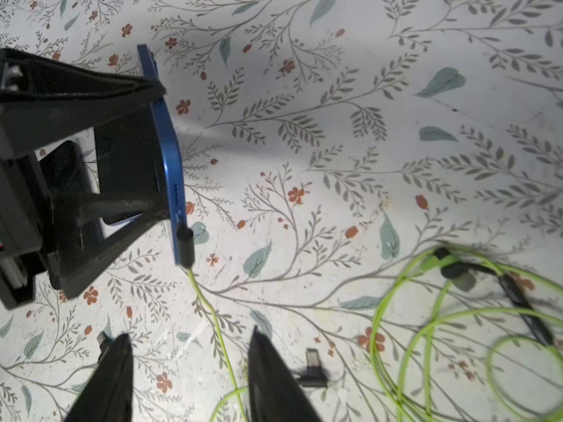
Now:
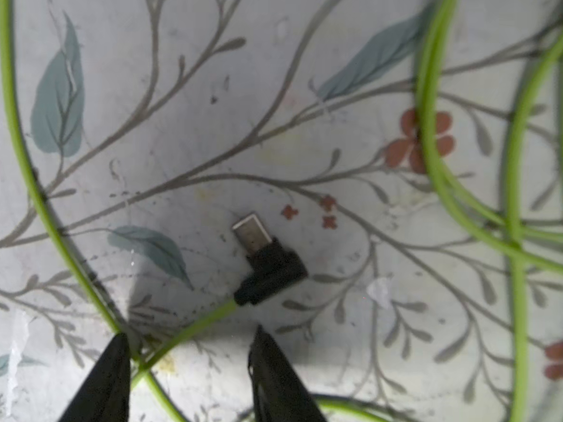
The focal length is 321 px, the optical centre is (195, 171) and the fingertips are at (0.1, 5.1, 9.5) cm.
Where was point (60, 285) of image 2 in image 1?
[224, 319]
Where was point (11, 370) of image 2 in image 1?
[187, 341]
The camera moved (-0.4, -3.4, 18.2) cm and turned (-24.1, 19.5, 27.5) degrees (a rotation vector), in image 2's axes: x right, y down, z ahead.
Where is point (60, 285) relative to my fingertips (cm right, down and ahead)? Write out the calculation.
Match in image 1: (224, 319)
Lens distortion: small, but non-square pixels can throw off triangulation
Estimated depth ≈ 9.7 cm
Right of the camera ≈ -4.0 cm
Down from the camera ≈ 3.2 cm
From the fingertips = (right, down, depth) - fingertips = (-4.0, 3.2, 9.7) - (0.1, 5.1, 9.5) = (-4.1, -1.9, 0.2) cm
Is that point where the fingertips would close? maybe
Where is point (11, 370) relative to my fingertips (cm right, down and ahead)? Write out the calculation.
Match in image 1: (187, 341)
Lens distortion: small
Without the rotation = (187, 341) rotated by (24.1, -19.5, -27.5) degrees = (127, 210)
Parallax in y = 210 - 370 = -160 px
Pixels from centre = 210 - 171 = 39 px
Depth = (focal length · move down - pixels from centre · move ahead) / parallax = (321 · (-3.4) - 39 · 18.2) / (-160) = (-1091.4 - 709.8) / (-160) = -1801.2 / (-160) = 11.3 cm
Right of the camera ≈ -6.5 cm
Down from the camera ≈ 6.6 cm
From the fingertips = (right, down, depth) - fingertips = (-6.5, 6.6, 11.3) - (0.1, 5.1, 9.5) = (-6.6, 1.5, 1.8) cm
Is that point where the fingertips would close? no
